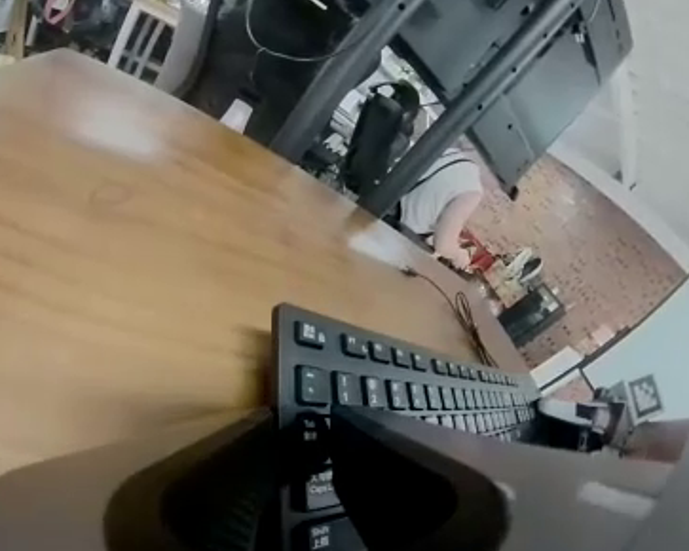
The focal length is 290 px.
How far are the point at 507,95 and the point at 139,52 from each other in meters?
2.943

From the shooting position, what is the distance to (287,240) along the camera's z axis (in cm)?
25.1

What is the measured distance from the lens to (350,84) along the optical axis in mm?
354

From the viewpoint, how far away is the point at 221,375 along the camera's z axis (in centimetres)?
12.6

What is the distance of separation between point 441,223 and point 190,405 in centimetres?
131.2

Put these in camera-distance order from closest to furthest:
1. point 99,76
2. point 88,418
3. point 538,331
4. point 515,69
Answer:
point 88,418, point 99,76, point 515,69, point 538,331

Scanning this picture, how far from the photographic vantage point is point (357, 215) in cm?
44.8

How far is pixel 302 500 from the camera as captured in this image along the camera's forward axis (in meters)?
0.095

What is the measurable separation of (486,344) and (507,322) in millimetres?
3315

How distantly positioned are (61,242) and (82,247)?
11mm

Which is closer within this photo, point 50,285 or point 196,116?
point 50,285

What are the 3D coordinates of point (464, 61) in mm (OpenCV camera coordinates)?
(234, -399, 454)

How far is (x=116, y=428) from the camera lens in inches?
3.11

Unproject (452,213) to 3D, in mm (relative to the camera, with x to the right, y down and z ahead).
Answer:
(491, -277, 1257)

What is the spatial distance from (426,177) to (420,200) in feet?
0.377

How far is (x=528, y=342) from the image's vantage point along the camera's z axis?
334.2 centimetres

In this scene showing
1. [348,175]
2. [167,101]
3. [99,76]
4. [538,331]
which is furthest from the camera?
[538,331]

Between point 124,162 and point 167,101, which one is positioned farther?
point 167,101

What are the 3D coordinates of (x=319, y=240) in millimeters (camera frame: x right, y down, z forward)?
(-26, -37, 296)

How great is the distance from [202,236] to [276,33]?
85.1 centimetres

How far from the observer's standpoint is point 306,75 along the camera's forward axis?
0.787 metres

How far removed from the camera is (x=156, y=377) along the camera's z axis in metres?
0.103

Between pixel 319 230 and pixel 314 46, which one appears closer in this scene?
pixel 319 230
